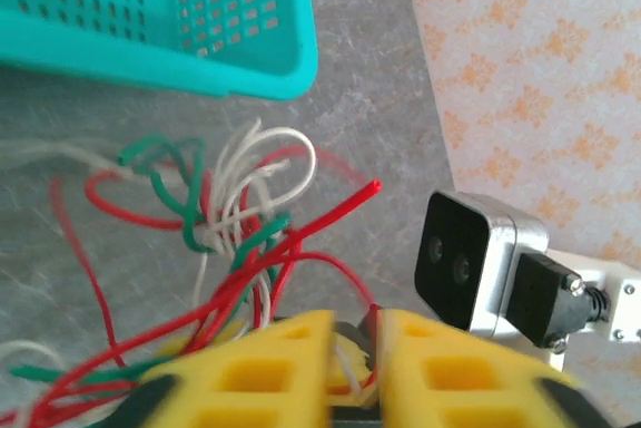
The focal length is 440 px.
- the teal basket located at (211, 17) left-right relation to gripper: left
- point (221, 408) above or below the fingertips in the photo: below
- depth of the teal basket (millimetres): 273
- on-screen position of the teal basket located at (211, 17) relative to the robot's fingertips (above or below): above
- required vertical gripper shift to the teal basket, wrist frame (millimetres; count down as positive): -38
